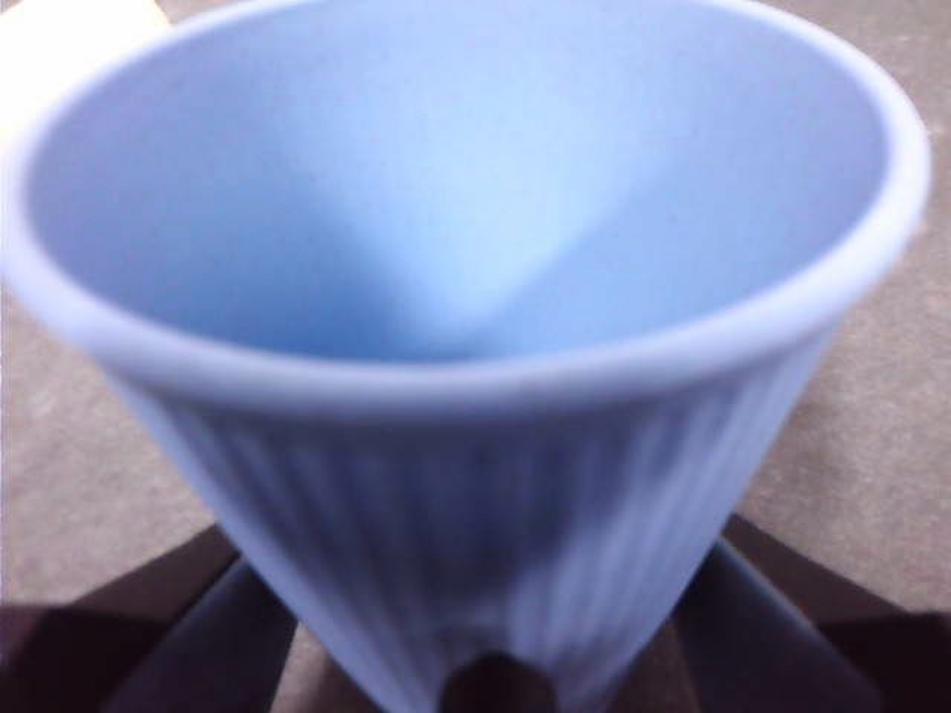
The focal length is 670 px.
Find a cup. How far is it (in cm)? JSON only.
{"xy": [476, 299], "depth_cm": 11.6}
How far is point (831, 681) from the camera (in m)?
0.075
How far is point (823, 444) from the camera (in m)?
0.167
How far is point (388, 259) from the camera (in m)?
0.108
